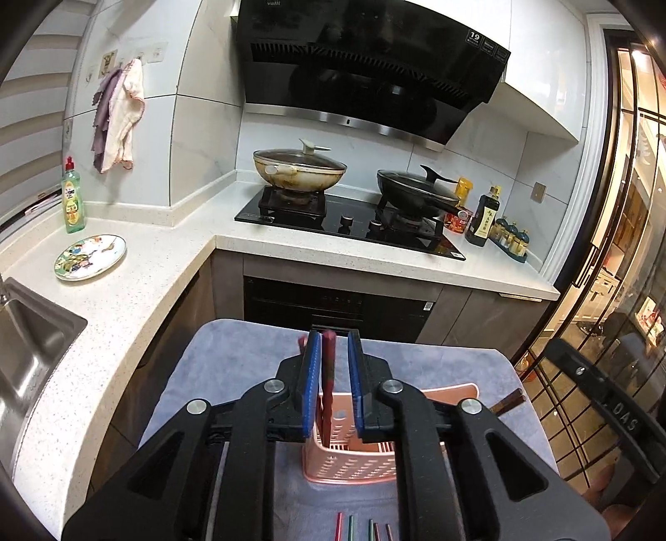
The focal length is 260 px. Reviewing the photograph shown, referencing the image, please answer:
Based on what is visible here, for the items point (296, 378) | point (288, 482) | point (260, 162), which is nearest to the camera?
point (296, 378)

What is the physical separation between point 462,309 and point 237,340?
0.71 metres

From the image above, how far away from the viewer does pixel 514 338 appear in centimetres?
91.9

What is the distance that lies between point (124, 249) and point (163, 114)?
13.42 inches

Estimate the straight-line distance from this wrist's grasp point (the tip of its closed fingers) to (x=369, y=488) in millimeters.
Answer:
275

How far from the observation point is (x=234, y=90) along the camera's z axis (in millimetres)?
753

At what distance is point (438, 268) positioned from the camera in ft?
2.31

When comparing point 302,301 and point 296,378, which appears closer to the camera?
point 296,378

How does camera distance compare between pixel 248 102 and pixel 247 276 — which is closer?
pixel 247 276

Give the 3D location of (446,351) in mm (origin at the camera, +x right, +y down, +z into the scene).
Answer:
(239, 173, 488)

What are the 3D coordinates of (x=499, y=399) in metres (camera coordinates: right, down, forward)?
(0.328, 0.256, 0.381)

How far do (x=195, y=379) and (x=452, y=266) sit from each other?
741mm

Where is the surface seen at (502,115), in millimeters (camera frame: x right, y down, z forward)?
(872, -802, 933)

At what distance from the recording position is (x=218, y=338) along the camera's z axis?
42.0 centimetres

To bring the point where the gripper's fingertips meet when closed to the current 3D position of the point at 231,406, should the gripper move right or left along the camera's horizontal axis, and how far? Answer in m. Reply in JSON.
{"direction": "left", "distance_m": 0.034}

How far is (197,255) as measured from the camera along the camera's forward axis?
514mm

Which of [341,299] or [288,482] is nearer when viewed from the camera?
[288,482]

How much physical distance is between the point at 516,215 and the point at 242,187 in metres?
1.38

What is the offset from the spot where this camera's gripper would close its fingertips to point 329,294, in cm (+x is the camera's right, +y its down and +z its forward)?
(-1.3, 3.3, 60.0)

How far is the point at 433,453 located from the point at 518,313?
107.3 centimetres

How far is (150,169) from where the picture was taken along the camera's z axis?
50.6 centimetres

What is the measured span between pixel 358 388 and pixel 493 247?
1.24 meters

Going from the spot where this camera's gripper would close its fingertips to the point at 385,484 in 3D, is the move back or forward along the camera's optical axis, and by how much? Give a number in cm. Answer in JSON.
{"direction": "forward", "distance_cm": 11.5}

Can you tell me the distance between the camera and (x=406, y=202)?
0.82 m

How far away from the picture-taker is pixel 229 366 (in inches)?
14.79

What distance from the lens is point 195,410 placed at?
0.06m

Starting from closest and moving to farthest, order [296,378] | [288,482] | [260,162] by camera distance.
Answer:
[296,378] → [288,482] → [260,162]
